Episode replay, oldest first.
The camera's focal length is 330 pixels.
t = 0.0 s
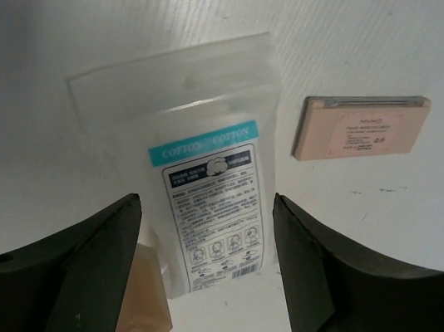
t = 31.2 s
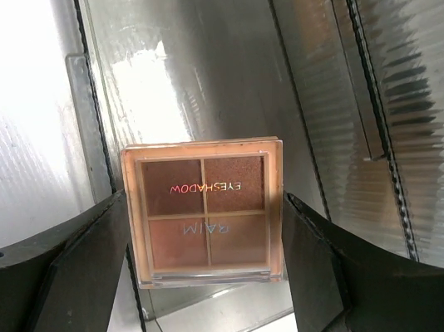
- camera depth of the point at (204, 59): 21.6 cm
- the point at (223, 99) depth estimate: 22.1 cm
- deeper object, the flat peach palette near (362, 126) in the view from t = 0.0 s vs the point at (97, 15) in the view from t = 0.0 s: the flat peach palette near (362, 126) in the view from t = 0.0 s
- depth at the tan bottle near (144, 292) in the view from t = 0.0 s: 19.2 cm
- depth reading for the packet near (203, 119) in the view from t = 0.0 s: 17.2 cm
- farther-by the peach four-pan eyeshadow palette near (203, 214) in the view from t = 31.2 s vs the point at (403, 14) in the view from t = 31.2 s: 3.6 cm
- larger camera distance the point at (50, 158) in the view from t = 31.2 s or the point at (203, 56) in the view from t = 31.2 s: the point at (203, 56) in the view from t = 31.2 s
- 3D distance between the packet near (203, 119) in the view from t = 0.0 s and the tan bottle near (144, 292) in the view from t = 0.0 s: 10.8 cm
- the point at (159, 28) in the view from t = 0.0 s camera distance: 16.4 cm
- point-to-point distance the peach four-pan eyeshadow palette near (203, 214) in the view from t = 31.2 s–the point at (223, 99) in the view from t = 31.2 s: 10.2 cm
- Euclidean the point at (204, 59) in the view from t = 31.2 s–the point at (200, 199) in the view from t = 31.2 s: 11.3 cm
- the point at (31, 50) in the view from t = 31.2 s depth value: 17.8 cm
